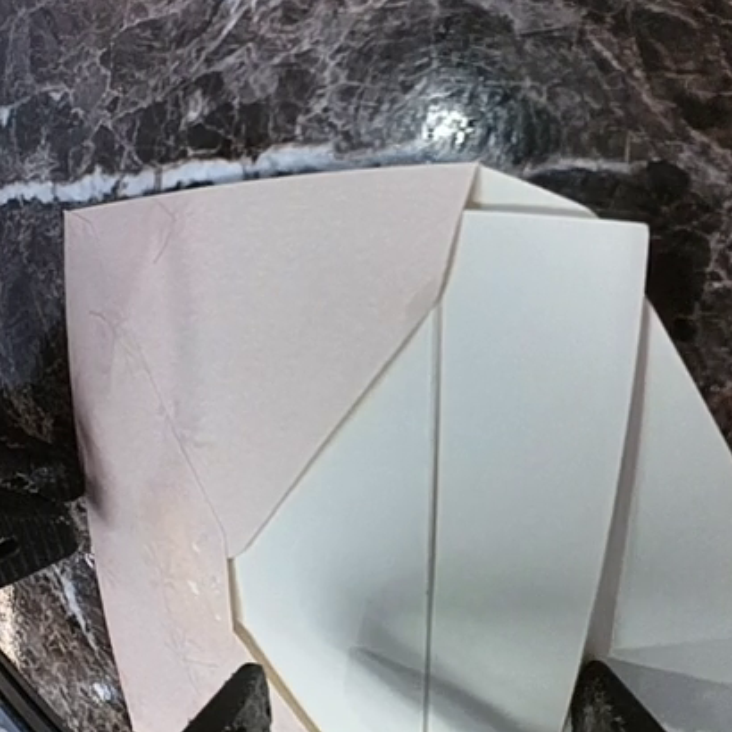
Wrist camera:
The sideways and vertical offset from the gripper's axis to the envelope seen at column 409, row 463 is 0.1 inches to the left and 1.3 inches up.
